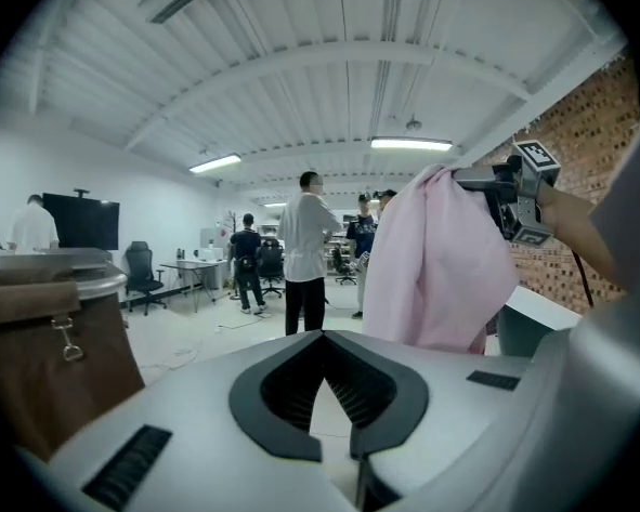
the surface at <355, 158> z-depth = 124.4 inches
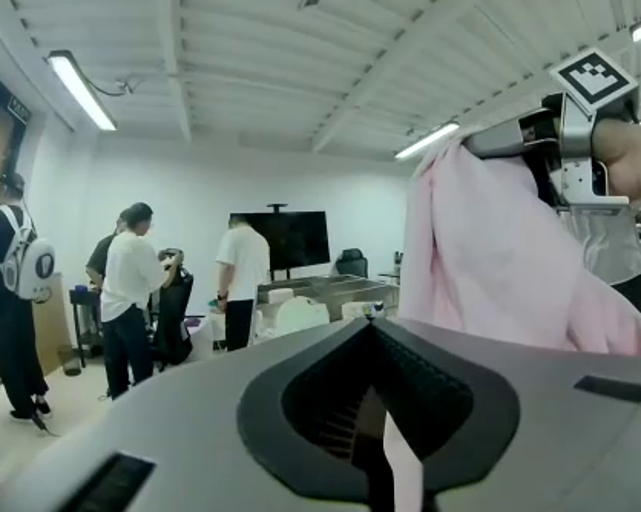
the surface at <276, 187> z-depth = 131.0 inches
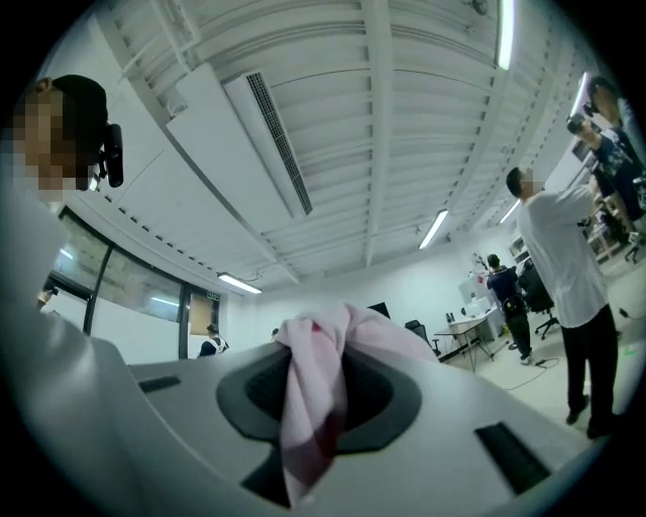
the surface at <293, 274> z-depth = 136.4 inches
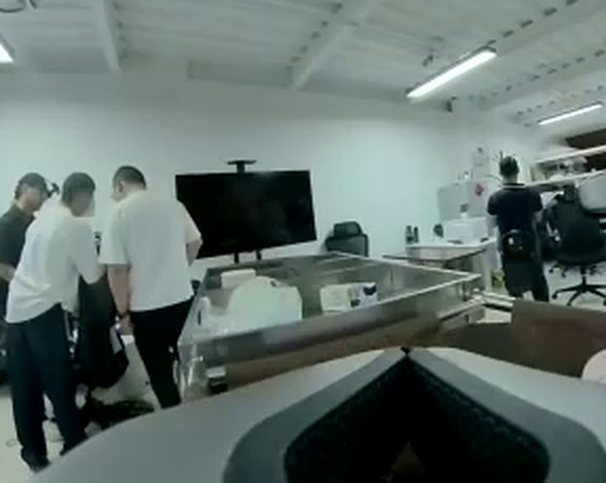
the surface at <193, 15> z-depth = 89.8 inches
